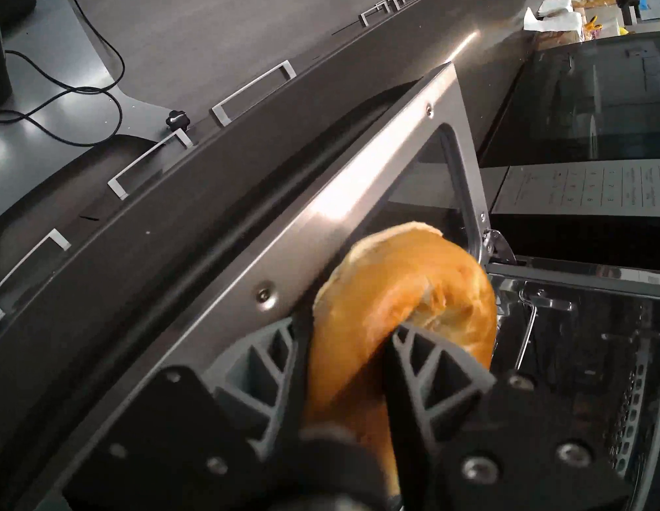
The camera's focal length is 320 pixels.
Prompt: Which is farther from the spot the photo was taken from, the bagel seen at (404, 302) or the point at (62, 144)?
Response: The point at (62, 144) is deeper.

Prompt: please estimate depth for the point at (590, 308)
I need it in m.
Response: 0.240 meters.

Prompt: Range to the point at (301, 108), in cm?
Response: Roughly 21.2 centimeters.

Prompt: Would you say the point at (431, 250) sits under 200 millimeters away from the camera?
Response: Yes

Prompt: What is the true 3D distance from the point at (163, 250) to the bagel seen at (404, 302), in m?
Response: Straight line: 0.125 meters.

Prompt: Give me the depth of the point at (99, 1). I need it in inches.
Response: About 27.6 inches.

